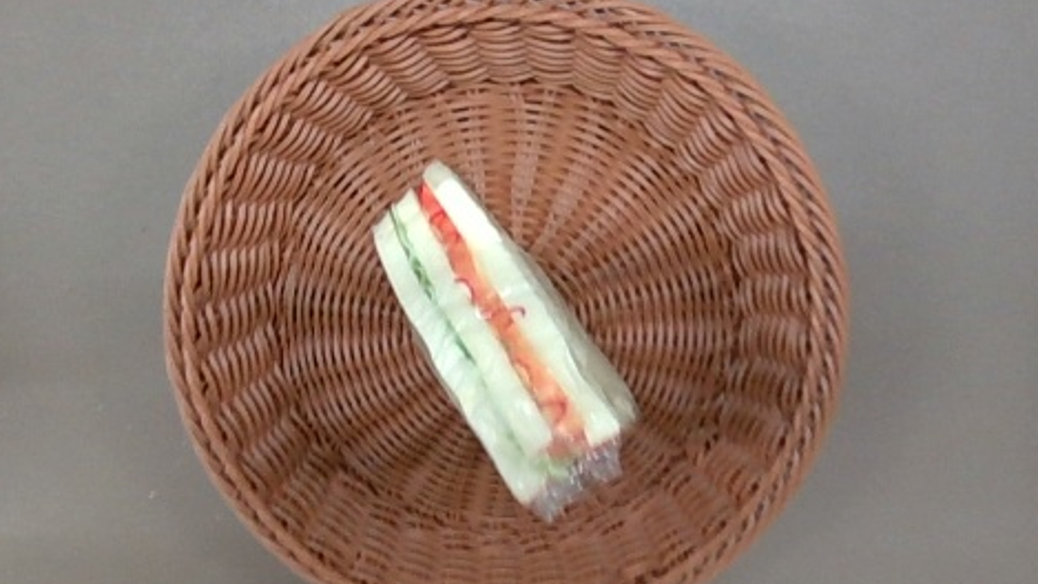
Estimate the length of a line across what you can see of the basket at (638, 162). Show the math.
Actual size ≈ 28.6 cm
Edges: (167, 308), (846, 308)
Apparent size = 846 - 167 = 679 px
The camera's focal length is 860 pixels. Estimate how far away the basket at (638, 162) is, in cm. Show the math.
Depth = focal length · actual size / apparent size = 860 · 28.6 / 679 = 36.2 cm
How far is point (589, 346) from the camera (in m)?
0.34
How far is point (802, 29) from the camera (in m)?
0.38
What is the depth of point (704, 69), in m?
0.33
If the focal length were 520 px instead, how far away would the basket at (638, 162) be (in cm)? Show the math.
Depth = focal length · actual size / apparent size = 520 · 28.6 / 679 = 21.9 cm
